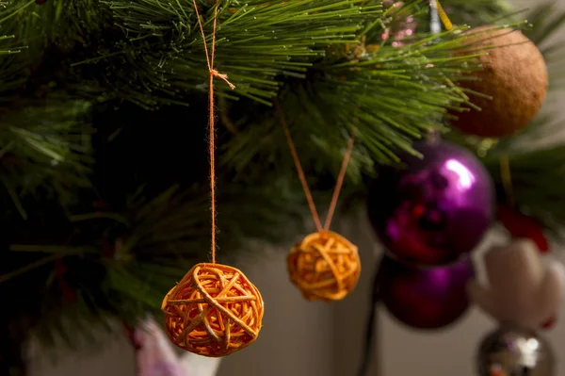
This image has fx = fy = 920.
Along the viewing direction, how far away is the purple glass bauble seen at (432, 204), in mm?
Answer: 472 mm.
Determine the distance from the orange woven ball ornament seen at (213, 311) to the point at (102, 23). (Unit: mm)
Answer: 124 mm.
I want to know how far the tan woven ball ornament seen at (503, 83) is from the camera. (Unit: mm)
Answer: 417 mm.
What is the true 3D distance from the tan woven ball ornament seen at (503, 83) to the purple glass bauble seen at (432, 204), in mm?
Answer: 81 mm.
what depth is the orange woven ball ornament seen at (213, 311) at
(Unit: mm)
Answer: 326 mm.
Of the point at (116, 124) and the point at (102, 23), which lies nearer to the camera?
Answer: The point at (102, 23).
